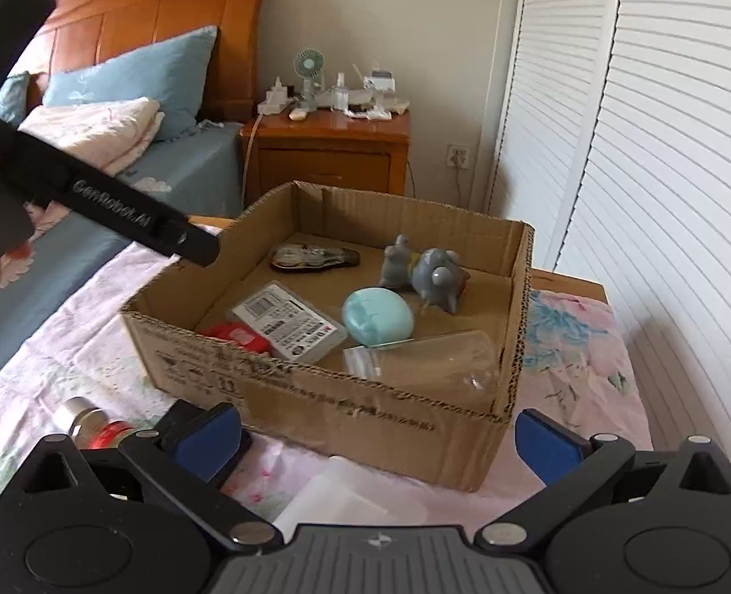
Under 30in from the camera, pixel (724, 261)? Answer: Yes
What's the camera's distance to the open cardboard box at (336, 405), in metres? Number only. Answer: 0.224
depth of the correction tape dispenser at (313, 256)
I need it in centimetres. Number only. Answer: 40.6
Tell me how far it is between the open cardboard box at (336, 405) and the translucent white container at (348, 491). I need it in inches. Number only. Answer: 2.0
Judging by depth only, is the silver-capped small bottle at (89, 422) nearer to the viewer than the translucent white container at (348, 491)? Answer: No
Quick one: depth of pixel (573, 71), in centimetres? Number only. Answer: 74.6
